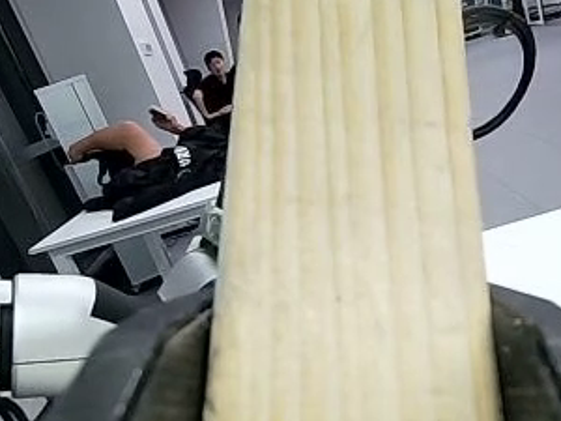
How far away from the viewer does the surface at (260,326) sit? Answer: 8.2 cm
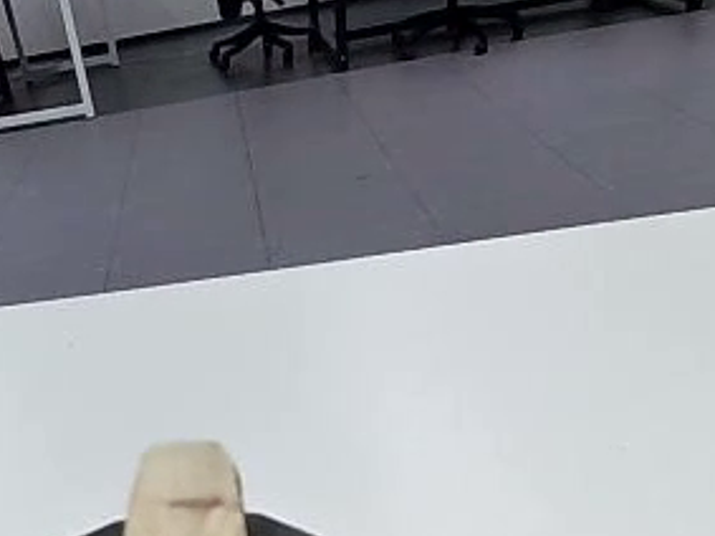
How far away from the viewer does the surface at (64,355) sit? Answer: 33.3 cm
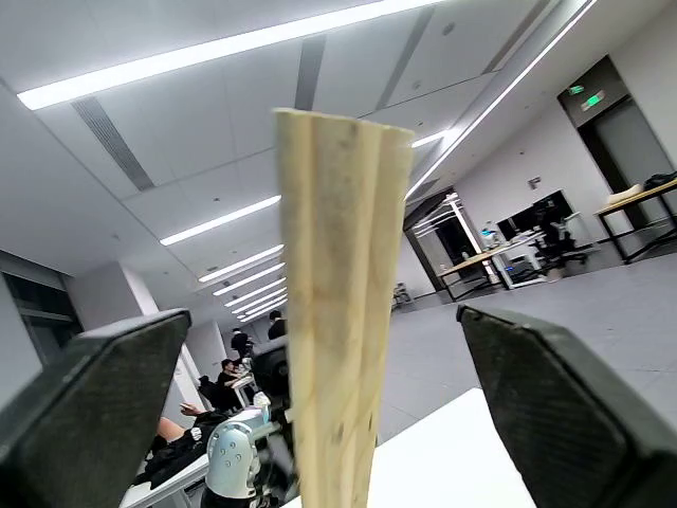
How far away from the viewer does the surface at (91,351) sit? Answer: 6.4 cm
